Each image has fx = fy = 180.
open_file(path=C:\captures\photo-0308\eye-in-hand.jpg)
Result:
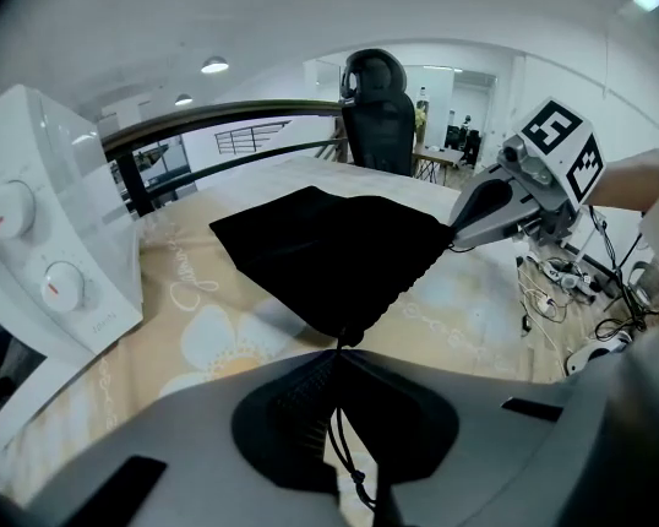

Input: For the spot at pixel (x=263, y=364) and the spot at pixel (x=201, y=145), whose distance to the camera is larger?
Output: The spot at pixel (x=201, y=145).
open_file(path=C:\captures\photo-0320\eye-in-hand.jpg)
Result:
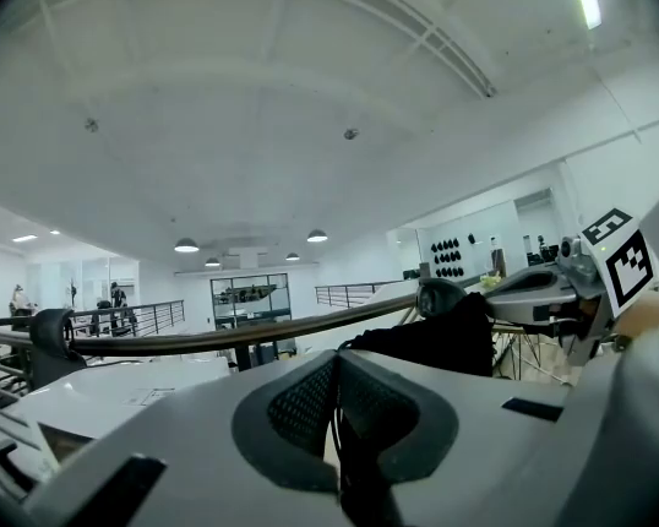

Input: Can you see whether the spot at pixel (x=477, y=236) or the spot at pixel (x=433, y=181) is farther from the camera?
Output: The spot at pixel (x=477, y=236).
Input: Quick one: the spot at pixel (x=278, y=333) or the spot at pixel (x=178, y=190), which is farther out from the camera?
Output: The spot at pixel (x=178, y=190).
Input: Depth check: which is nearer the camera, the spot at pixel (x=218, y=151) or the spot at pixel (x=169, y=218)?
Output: The spot at pixel (x=218, y=151).
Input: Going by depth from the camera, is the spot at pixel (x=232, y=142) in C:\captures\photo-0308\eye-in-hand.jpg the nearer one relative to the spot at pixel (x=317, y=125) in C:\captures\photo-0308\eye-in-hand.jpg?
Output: No.
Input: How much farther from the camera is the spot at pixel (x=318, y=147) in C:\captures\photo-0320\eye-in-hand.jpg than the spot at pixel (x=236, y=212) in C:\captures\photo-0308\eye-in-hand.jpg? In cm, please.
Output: 245.8 cm.
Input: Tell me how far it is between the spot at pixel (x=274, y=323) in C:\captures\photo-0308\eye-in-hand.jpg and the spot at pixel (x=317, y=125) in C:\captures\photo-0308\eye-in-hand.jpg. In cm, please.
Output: 306.4 cm.
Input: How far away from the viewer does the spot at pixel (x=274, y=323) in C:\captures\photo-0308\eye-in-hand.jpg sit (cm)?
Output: 16.5 cm.
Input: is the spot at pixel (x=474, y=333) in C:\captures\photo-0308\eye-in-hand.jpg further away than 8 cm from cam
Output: Yes.
